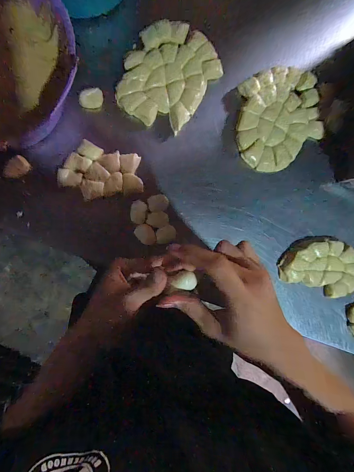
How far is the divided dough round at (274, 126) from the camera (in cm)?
48.1
